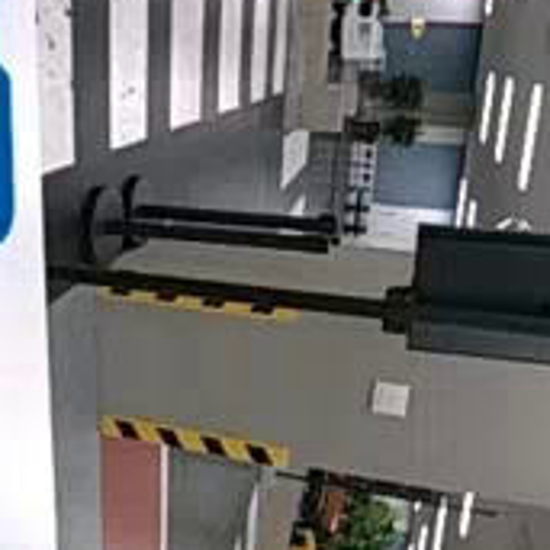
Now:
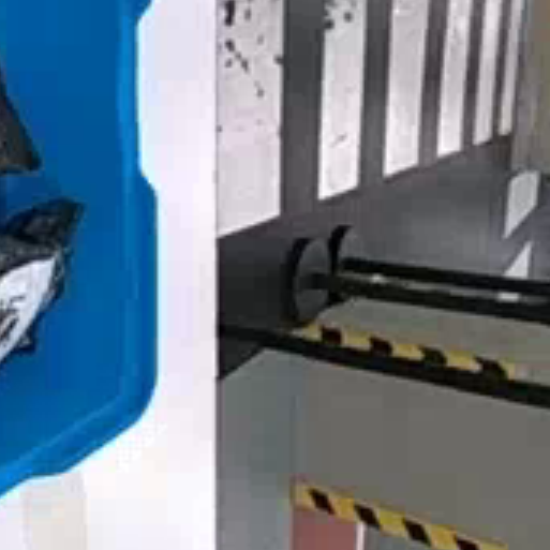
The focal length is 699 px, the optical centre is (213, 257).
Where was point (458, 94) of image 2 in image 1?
[235, 54]
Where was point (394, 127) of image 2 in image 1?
[177, 81]
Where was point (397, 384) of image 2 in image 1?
[188, 311]
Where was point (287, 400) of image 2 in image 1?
[91, 339]
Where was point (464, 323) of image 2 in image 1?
[243, 257]
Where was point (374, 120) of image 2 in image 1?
[159, 75]
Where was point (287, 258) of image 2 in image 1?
[84, 205]
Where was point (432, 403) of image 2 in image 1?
[221, 329]
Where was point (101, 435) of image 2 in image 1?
out of view
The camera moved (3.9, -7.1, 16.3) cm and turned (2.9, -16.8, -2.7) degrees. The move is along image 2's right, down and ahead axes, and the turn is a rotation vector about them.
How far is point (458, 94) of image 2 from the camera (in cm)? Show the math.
Same point in image 1: (235, 54)
Lens distortion: small
Without the rotation = (235, 54) rotated by (-2.9, 16.8, 2.7) degrees = (456, 88)
Shift in y = 88 − 94 = -6 px, too small to triangulate
Estimated depth ≈ 422.3 cm
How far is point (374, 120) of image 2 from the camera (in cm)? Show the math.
Same point in image 1: (159, 75)
Lens distortion: small
Without the rotation = (159, 75) rotated by (-2.9, 16.8, 2.7) degrees = (374, 111)
Shift in y = 111 − 120 = -9 px, too small to triangulate
Estimated depth ≈ 301.3 cm
